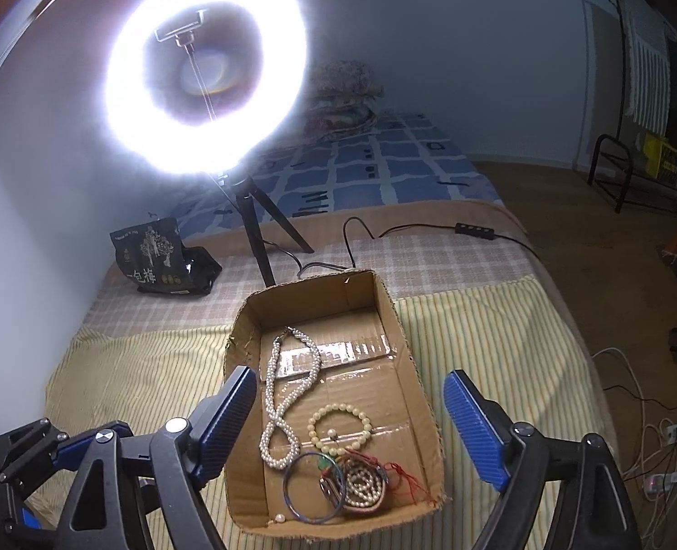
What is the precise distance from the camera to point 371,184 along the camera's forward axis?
0.666 metres

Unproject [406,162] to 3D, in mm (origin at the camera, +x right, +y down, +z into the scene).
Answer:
(197, -332, 753)

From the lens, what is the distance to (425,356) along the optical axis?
292 millimetres

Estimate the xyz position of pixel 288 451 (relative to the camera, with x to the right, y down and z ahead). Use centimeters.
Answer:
(-5.1, 17.4, 23.4)

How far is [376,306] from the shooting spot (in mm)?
348

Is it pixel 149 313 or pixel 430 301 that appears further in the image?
pixel 149 313

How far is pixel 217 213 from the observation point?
70.5 centimetres

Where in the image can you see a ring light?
(207, 75)

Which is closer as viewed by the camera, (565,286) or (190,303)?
(190,303)

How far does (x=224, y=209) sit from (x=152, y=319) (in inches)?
15.35

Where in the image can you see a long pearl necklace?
(277, 399)

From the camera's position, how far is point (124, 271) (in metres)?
0.460

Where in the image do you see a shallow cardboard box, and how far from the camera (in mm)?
(404,355), 250 mm

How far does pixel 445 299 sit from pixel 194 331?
1.195ft

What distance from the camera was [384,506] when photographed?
0.178 meters

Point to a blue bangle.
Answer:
(313, 485)

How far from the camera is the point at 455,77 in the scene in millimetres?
1142

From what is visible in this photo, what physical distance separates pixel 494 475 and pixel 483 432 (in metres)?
0.016

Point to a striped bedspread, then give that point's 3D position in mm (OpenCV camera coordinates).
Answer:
(136, 372), at (-327, 148, 341)

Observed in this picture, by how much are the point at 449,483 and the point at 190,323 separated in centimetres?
41.8

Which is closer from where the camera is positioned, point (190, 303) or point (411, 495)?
point (411, 495)

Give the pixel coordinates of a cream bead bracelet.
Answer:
(340, 424)

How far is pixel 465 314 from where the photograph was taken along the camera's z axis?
1.044ft
